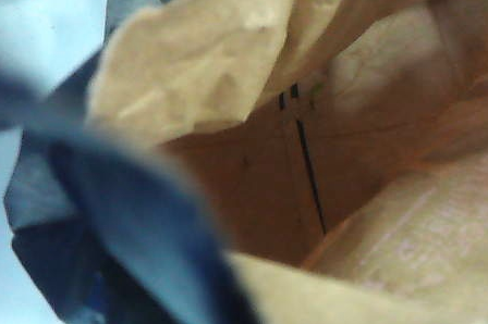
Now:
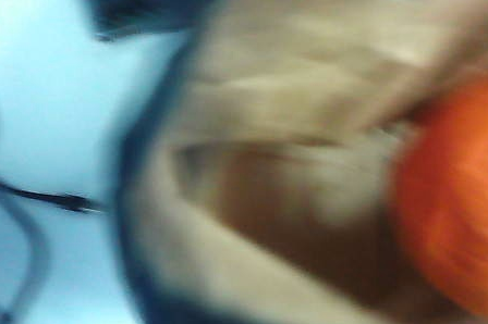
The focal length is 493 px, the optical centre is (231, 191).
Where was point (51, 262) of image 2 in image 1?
out of view
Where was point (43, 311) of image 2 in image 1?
out of view
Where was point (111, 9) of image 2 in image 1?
out of view
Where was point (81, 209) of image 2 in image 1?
out of view
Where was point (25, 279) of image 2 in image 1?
out of view
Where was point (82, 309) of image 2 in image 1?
out of view
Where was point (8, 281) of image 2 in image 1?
out of view
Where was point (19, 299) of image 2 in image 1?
out of view
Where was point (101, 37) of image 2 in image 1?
out of view
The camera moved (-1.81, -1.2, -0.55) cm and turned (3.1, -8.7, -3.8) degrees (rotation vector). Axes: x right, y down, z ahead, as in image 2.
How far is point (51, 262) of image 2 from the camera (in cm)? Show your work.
Same point in image 1: out of view, so can't triangulate
Estimated depth ~ 32.6 cm
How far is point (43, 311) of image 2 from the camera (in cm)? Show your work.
Same point in image 1: out of view, so can't triangulate
Estimated depth ~ 32.1 cm
